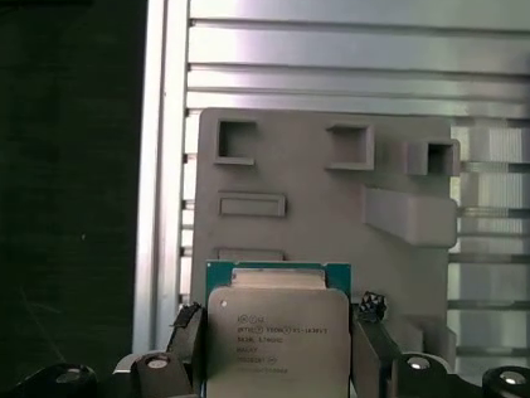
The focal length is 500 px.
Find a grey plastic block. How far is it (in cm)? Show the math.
Pixel: (422, 222)
Endpoints: (405, 241), (412, 195)
Span in the image = √((412 - 405)² + (241 - 195)²) = 47 px
Physical span ≈ 2.7 cm
Distance from the camera = focal length · physical span / span in the image = 500 · 2.7 / 47 = 28.7 cm
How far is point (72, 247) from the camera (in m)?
1.24
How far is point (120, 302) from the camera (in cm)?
122.7
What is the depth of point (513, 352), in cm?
42.6
